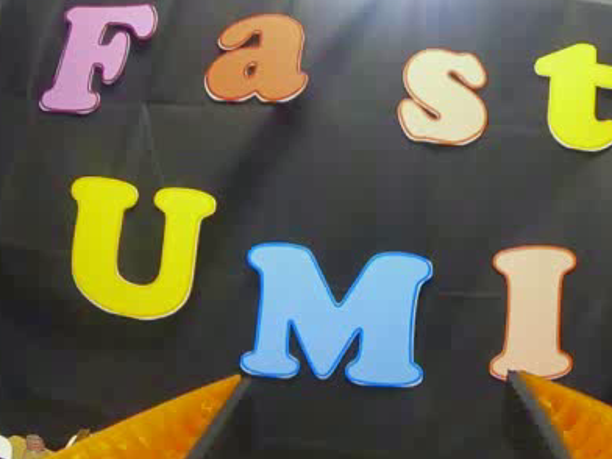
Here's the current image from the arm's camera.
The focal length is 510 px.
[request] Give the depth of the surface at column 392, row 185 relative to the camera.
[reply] 94.2 centimetres
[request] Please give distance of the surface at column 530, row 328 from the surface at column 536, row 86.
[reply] 56.5 centimetres
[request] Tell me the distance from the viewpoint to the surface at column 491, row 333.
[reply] 87.4 centimetres
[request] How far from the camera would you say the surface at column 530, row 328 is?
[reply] 86.0 centimetres
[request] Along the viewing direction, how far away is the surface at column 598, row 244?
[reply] 85.9 centimetres
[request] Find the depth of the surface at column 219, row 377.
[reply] 94.2 centimetres
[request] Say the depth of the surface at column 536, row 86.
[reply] 93.1 centimetres
